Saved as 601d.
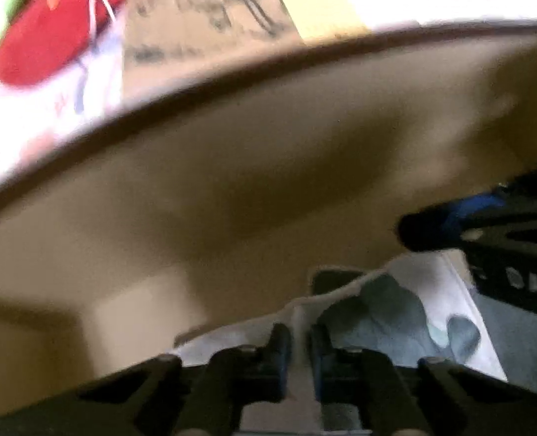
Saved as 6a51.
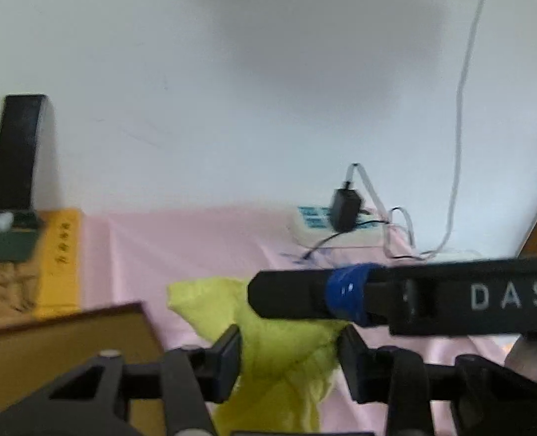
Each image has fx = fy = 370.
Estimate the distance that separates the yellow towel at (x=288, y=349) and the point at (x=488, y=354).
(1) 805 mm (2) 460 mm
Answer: (2)
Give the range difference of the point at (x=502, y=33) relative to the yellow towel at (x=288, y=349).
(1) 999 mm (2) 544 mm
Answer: (2)
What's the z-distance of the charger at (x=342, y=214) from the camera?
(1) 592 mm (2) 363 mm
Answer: (1)
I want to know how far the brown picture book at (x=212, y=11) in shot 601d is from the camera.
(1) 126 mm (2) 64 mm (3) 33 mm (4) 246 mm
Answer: (4)
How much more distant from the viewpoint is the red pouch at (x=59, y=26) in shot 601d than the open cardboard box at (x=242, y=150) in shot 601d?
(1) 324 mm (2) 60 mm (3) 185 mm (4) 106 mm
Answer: (4)
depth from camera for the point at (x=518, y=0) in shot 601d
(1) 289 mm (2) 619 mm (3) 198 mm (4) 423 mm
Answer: (1)
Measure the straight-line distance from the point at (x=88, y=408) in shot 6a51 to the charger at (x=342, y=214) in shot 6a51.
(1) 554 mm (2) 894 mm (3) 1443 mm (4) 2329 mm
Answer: (1)
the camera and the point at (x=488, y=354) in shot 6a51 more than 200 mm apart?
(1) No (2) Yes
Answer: (2)
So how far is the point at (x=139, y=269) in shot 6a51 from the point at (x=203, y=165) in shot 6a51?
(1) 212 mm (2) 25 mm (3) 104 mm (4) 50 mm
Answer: (1)
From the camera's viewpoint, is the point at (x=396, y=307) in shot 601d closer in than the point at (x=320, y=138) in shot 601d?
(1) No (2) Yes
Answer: (1)
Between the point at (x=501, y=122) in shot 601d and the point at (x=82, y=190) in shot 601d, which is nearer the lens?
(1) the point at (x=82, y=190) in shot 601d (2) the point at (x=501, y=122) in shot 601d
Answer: (1)
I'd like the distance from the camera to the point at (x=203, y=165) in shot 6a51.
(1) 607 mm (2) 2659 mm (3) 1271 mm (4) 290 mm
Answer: (1)
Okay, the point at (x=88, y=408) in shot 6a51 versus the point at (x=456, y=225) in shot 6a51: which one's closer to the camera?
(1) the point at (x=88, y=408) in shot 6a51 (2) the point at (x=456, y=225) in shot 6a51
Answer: (1)
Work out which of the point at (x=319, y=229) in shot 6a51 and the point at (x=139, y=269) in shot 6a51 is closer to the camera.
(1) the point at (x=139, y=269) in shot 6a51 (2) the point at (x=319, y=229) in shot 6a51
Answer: (1)
